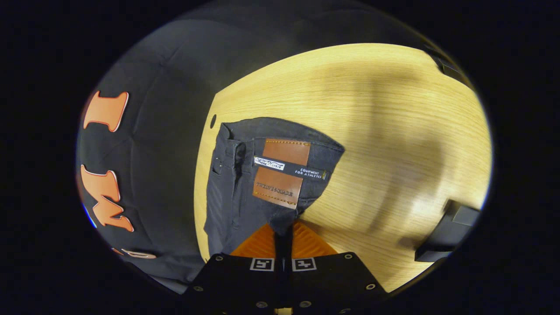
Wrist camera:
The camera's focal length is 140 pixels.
Q1. Camera-to-spot at column 174, row 196 range (millimeters)? Answer in a sentence.
A1. The z-distance from the camera to the spot at column 174, row 196 is 477 mm.

Q2. farther from camera: the jeans at pixel column 245, row 197 or the spot at column 183, row 87? Answer in a sentence.
A2. Of the two, the jeans at pixel column 245, row 197 and the spot at column 183, row 87, the farther is the spot at column 183, row 87.

Q3. Range to the spot at column 396, row 137 (millimeters)? Answer in a sentence.
A3. From the viewpoint of this photo, the spot at column 396, row 137 is 79 mm away.

Q4. How far from the spot at column 252, row 249 is the jeans at pixel column 245, row 197 (millimeters)? Answer in a sentence.
A4. A straight line from the jeans at pixel column 245, row 197 to the spot at column 252, row 249 would be 112 mm long.

